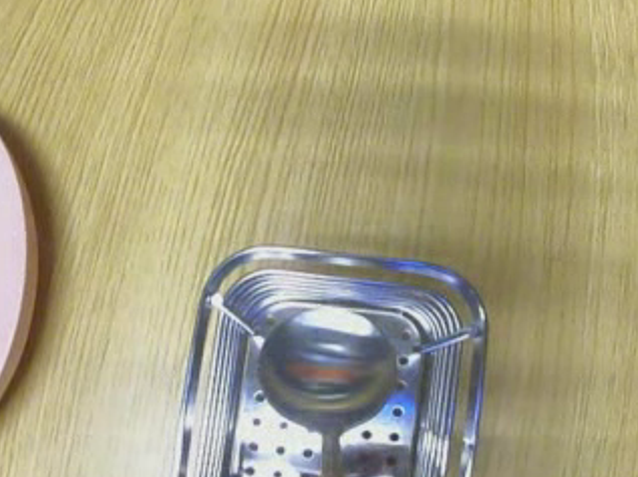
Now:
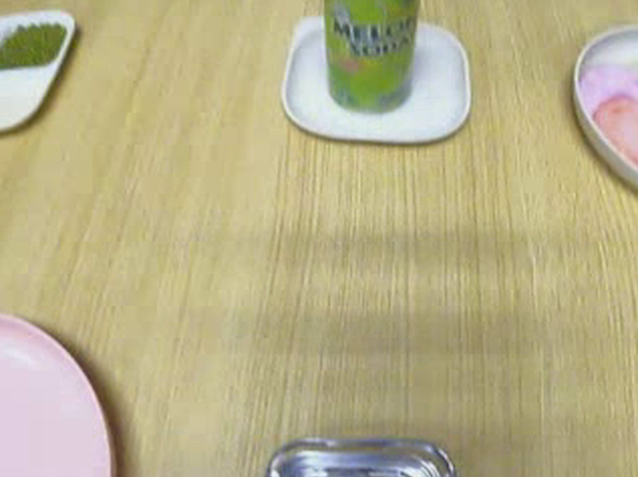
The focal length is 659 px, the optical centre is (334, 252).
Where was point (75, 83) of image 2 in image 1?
out of view
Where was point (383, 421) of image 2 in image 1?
[387, 239]
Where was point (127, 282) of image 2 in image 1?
[85, 52]
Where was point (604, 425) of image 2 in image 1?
out of view
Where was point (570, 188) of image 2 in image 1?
out of view
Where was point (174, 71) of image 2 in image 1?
out of view
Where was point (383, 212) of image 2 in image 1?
out of view
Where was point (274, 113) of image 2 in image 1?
out of view
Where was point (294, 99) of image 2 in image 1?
out of view
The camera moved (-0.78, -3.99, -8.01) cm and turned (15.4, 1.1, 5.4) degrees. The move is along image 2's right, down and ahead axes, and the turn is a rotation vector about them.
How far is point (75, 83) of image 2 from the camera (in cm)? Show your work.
In image 1: out of view, so can't triangulate
Depth ≈ 48.5 cm
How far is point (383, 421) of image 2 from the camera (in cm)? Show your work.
In image 1: (387, 239)
Lens distortion: too large to triangulate
Depth ≈ 33.4 cm
